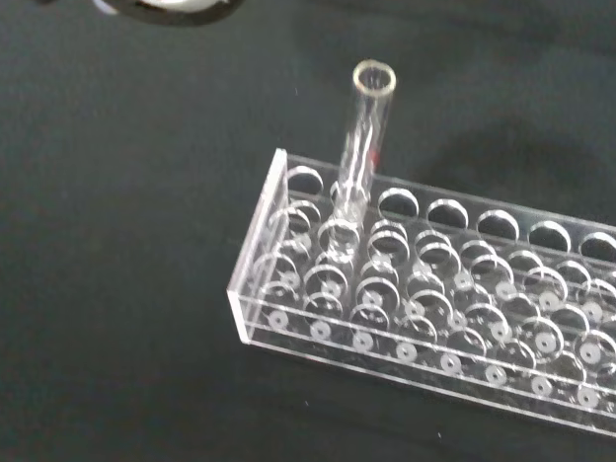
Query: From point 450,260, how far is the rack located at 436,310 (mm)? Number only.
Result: 30
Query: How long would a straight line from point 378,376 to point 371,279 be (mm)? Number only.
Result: 52
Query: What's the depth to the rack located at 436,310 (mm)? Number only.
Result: 330
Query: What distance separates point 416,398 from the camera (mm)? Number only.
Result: 317
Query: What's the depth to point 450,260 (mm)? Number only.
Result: 338
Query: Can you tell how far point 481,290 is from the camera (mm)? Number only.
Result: 334
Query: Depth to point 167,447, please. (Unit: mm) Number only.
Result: 303
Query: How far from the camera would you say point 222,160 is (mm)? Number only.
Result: 383
